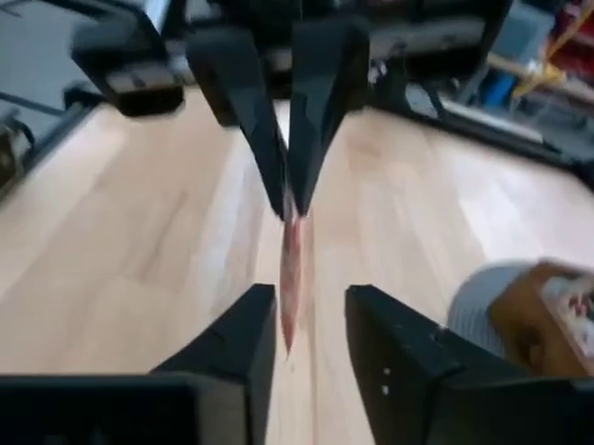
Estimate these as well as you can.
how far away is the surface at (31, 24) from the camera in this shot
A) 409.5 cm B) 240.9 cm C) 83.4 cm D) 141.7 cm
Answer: B) 240.9 cm
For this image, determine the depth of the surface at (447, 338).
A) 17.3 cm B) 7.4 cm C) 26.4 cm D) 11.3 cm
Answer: B) 7.4 cm
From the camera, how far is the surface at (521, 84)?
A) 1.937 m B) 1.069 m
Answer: A) 1.937 m
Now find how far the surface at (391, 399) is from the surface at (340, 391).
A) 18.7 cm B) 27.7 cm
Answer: A) 18.7 cm
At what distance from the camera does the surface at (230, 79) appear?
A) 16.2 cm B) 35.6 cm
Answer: A) 16.2 cm
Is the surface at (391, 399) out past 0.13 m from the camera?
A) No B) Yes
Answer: A) No
